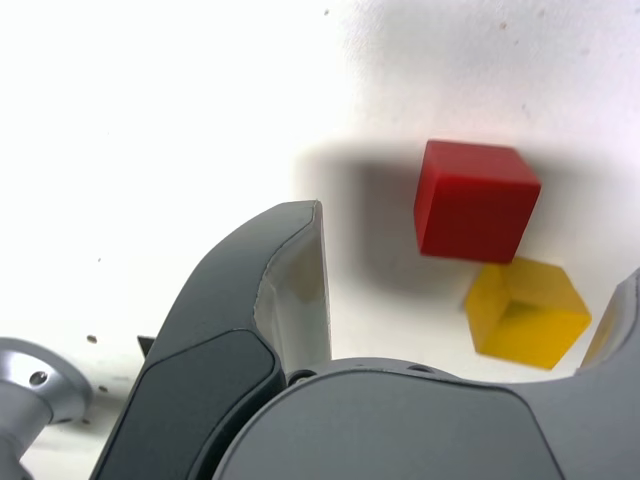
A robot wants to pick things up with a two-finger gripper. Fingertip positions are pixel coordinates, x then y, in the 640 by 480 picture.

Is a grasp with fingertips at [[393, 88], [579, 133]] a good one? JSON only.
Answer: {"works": false, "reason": "slips"}

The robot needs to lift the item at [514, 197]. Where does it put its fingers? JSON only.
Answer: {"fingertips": [[379, 176], [553, 195]]}

